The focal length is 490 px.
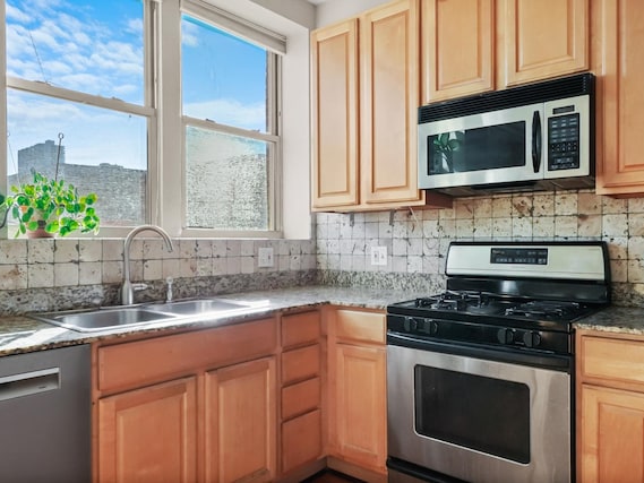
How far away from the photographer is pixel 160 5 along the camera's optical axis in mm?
2585

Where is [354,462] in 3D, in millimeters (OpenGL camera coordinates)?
(158, -1062, -2368)

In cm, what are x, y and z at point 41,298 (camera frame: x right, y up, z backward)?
(-114, -23, -201)

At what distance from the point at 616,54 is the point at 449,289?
49.8 inches

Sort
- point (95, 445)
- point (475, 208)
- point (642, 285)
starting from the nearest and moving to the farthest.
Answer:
point (95, 445)
point (642, 285)
point (475, 208)

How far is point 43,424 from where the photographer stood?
4.69 ft

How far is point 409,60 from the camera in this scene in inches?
96.1

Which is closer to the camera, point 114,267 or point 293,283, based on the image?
point 114,267

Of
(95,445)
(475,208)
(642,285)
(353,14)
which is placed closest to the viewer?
(95,445)

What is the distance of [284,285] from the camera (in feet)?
9.91

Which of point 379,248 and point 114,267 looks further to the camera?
point 379,248

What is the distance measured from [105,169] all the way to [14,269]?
2.19 feet

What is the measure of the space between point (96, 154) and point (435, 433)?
1999mm

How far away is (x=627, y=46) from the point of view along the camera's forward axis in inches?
72.6

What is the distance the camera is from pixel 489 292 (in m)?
2.42

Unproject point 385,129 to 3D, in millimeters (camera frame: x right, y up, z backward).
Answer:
(328, 579, -2540)

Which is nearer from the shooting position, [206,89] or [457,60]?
[457,60]

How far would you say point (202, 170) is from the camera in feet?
9.23

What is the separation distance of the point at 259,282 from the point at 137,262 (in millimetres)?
764

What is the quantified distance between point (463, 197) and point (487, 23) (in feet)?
2.76

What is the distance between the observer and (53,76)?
2225mm

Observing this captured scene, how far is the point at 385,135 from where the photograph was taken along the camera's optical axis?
254 centimetres

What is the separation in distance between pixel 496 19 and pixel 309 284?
1.82 meters
